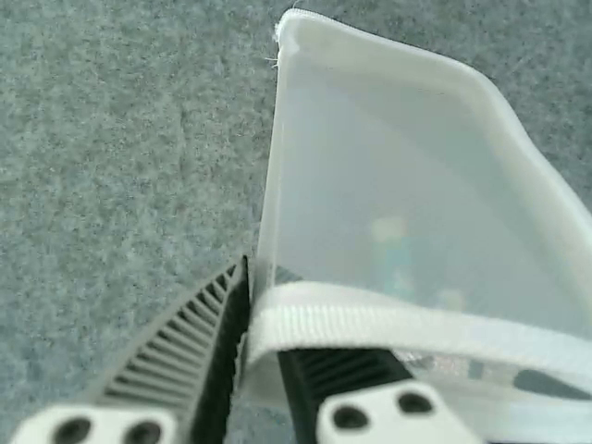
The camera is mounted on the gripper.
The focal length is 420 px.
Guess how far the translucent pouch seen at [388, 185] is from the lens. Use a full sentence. In this image, the depth of the translucent pouch seen at [388, 185] is roughly 19.1 centimeters.
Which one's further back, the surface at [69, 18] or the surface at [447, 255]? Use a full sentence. For the surface at [69, 18] versus the surface at [447, 255], the deeper object is the surface at [69, 18].
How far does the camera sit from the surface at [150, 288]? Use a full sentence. Seen from the camera, the surface at [150, 288] lies at a depth of 23.6 centimeters.
